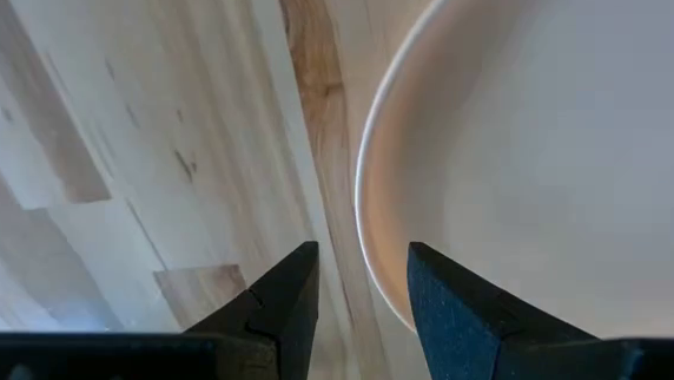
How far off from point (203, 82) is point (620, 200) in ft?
0.52

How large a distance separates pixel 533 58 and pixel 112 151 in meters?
0.16

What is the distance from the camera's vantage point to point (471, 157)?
0.459 feet

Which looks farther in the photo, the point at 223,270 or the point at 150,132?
the point at 223,270

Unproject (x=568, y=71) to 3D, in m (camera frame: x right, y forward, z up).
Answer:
(0.075, 0.123, 0.038)

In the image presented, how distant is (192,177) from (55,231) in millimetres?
77

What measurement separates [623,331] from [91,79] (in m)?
0.25

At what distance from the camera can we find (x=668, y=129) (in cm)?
12.9

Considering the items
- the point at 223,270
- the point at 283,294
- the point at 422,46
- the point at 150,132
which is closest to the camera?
the point at 283,294

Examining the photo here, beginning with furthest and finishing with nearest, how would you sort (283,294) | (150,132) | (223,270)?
1. (223,270)
2. (150,132)
3. (283,294)

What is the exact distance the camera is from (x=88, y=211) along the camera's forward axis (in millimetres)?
164

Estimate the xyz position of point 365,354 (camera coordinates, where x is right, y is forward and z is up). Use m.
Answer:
(0.015, 0.197, -0.085)

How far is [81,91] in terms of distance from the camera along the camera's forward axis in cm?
13.8

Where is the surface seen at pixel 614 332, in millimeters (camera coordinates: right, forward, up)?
(130, 177, -67)

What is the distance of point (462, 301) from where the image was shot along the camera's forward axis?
72 mm

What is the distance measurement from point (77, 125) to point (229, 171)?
0.06 meters

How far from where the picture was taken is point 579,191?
143 millimetres

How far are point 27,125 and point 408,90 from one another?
5.72 inches

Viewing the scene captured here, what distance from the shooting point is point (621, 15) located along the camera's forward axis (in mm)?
114

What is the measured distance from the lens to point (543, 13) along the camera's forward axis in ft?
0.38

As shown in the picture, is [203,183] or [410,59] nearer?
[410,59]

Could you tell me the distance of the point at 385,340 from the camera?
191 millimetres

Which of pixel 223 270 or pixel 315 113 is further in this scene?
pixel 223 270
